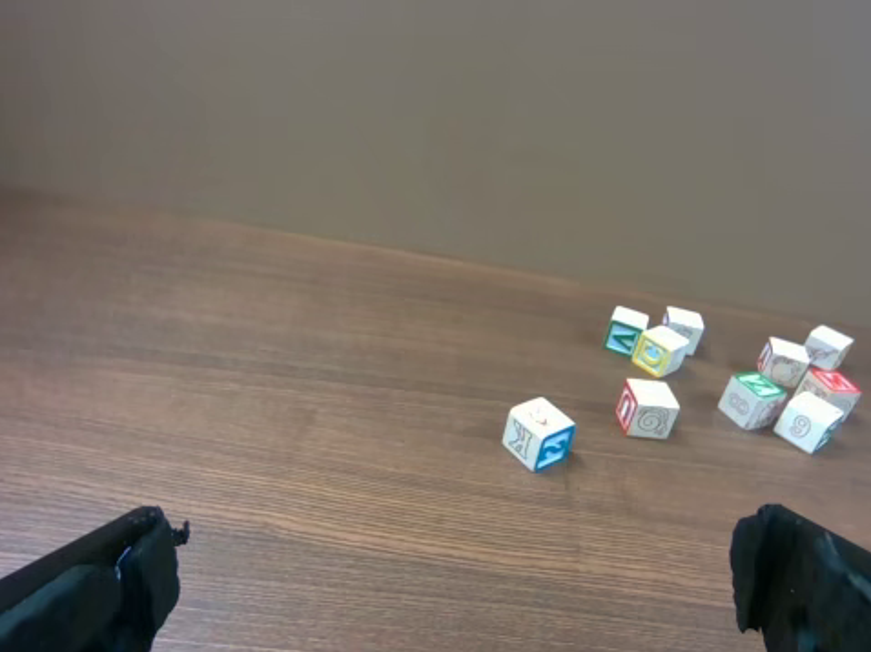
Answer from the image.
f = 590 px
the ball-marked cube at [538, 434], width
(in mm) ~46 mm
Estimate the camera's range to the football-marked cube at [647, 407]. (in mm) ~400 mm
How wide is the football-marked cube at [647, 407], so I know how far to open the claw, in mm? ~40 mm
Compute the depth of the ball-marked cube at [538, 434] in camera coordinates. (in mm) ~356 mm
